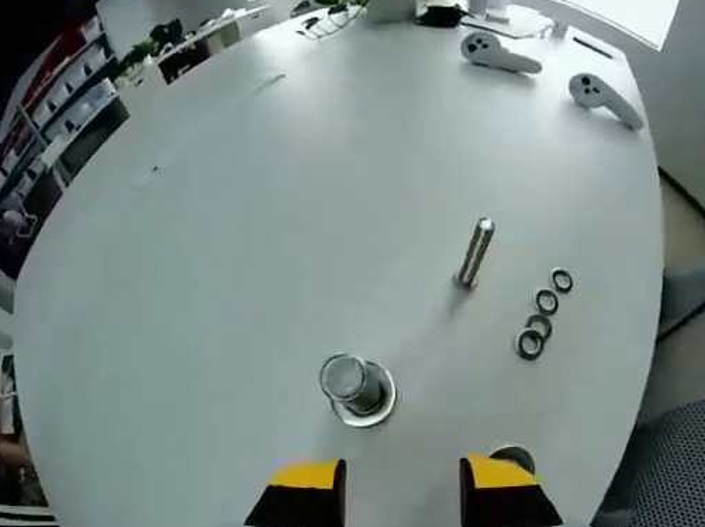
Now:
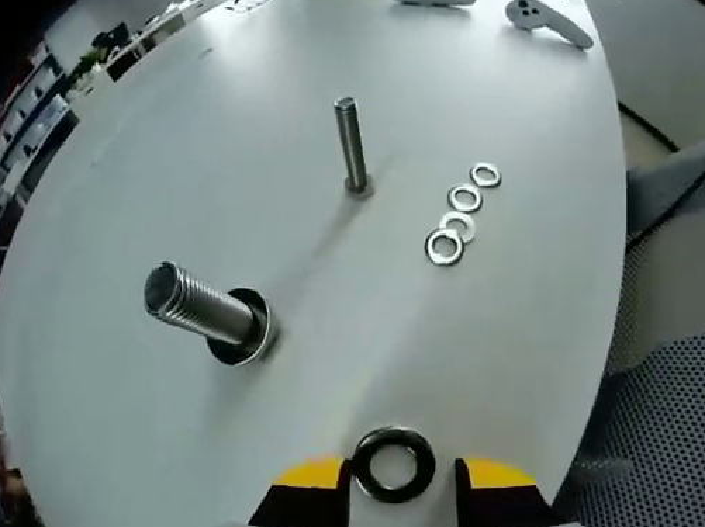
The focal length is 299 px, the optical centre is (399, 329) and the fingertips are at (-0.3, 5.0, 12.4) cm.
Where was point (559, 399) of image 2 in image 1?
[596, 461]
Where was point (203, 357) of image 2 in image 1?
[319, 408]
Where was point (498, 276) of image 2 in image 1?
[566, 368]
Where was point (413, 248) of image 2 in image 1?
[506, 342]
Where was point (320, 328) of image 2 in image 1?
[432, 401]
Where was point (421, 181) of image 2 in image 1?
[513, 281]
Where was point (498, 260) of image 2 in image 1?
[569, 355]
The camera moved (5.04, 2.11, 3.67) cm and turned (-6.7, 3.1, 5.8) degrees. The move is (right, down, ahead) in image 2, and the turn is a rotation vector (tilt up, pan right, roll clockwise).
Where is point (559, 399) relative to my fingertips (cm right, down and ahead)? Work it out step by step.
Same point in image 1: (596, 461)
Lens distortion: too large to triangulate
Depth ≈ 13.0 cm
Right of the camera ≈ 7.9 cm
Down from the camera ≈ 3.5 cm
Offset = (right, down, depth) - fingertips = (7.9, 3.5, 13.0) - (-0.3, 5.0, 12.4) = (8.2, -1.5, 0.6) cm
Between the fingers? no
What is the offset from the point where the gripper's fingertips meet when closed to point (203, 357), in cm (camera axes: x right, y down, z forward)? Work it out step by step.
Same point in image 1: (319, 408)
Lens distortion: too large to triangulate
Depth ≈ 13.5 cm
Right of the camera ≈ -10.6 cm
Down from the camera ≈ 1.5 cm
Offset = (right, down, depth) - fingertips = (-10.6, 1.5, 13.5) - (-0.3, 5.0, 12.4) = (-10.3, -3.5, 1.1) cm
Between the fingers? no
